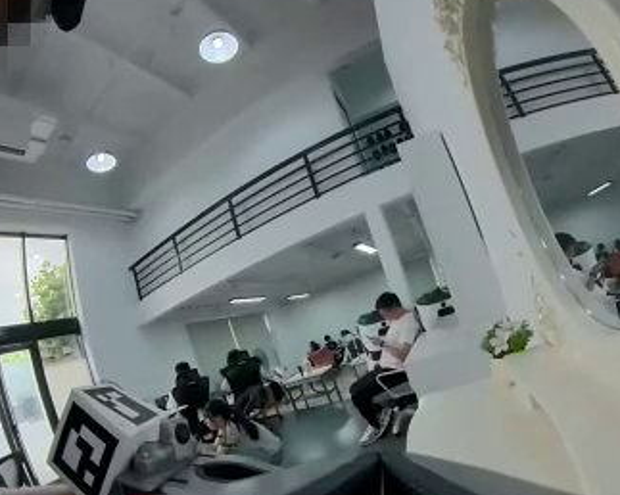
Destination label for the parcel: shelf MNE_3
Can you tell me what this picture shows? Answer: It shows a tilted view of a bright, high-ceilinged room with an upper walkway, where several people are sitting, some of them near tables, with an ornate mirror on the right and a box with black-and-white square patterns at the lower left.
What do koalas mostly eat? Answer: Koalas mostly eat eucalyptus leaves.
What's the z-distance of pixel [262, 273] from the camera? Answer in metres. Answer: 5.16 m
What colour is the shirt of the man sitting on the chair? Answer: White.
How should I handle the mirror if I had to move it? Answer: Carefully, holding the frame with both hands.
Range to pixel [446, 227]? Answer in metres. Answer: 1.42 m
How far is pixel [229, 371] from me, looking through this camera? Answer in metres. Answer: 3.47 m
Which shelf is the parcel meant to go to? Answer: The parcel should go to shelf MNE_3.
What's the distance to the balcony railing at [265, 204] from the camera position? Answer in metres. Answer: 4.74 m
